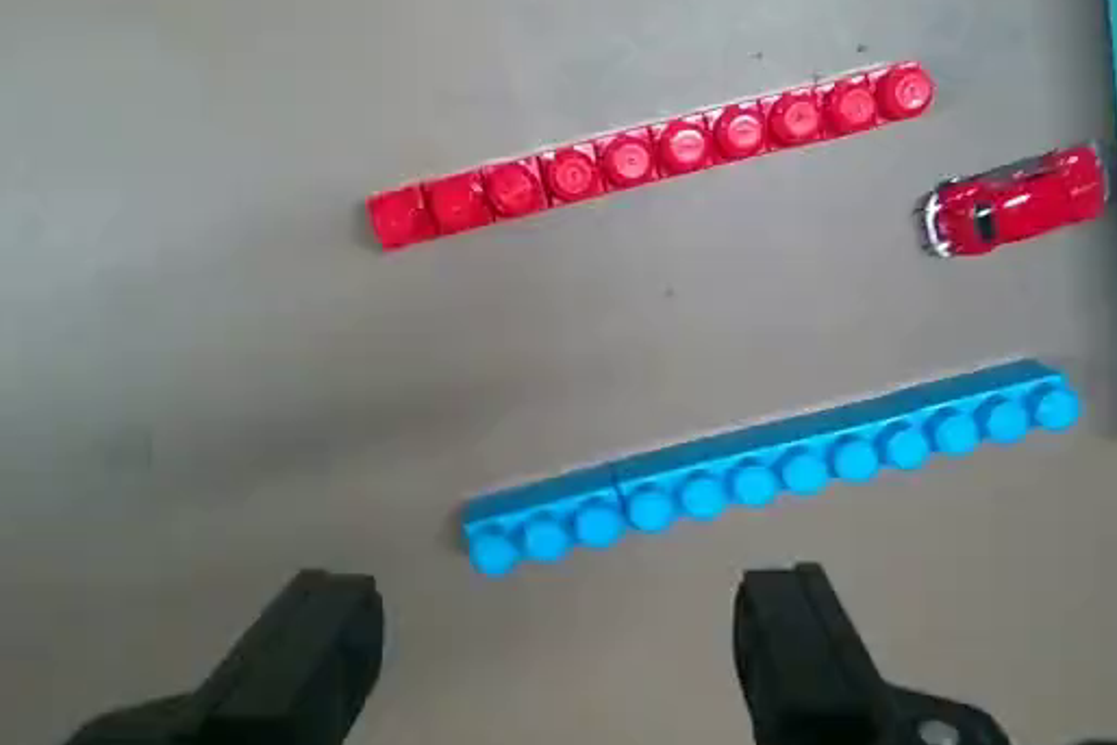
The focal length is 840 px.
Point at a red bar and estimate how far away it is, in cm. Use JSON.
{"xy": [653, 153], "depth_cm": 45.4}
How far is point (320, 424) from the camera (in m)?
0.52
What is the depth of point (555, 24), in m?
0.48
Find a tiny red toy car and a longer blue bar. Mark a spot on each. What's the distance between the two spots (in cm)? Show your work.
Tiny red toy car: pixel (1018, 203), depth ≈ 49.2 cm
Longer blue bar: pixel (770, 472), depth ≈ 50.1 cm
Offset in the image plane ≈ 21.6 cm
Depth offset = 50.1 - 49.2 = 0.9 cm
Straight-line distance = √(offset in the image plane² + depth offset²) = √(21.6² + 0.9²) = 21.6 cm
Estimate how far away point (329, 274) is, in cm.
49.7
